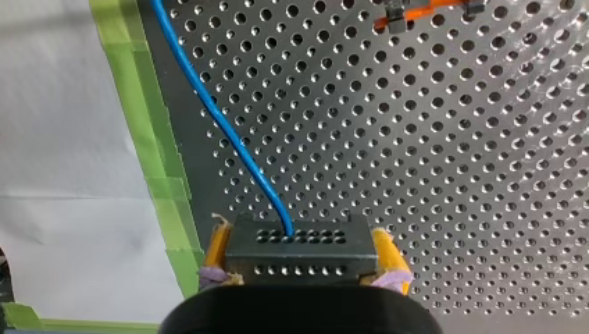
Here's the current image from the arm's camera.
(1) From the point at [521, 219], how far is the perforated grey metal table near [452, 173]?
Solution: 77 mm
(2) From the point at [89, 142], how far is the point at [485, 124]?
Solution: 354 mm
(3) From the point at [574, 117], how far is the point at [65, 202]?
Solution: 484 mm
(4) From the point at [332, 102], how far is the point at [20, 292]?
Solution: 508 mm
(5) Which one's nearer, the perforated grey metal table near [452, 173] or the point at [20, 292]?
Solution: the perforated grey metal table near [452, 173]
(6) How much distance separates the camera from the point at [521, 219]?
Solution: 364 mm
(7) What distance separates the point at [65, 202] from the camera?
Solution: 456 mm
(8) When you look at this picture and think about how far things are from the camera, which would you say is nearer, the point at [485, 124] or the point at [89, 142]?
Solution: the point at [485, 124]
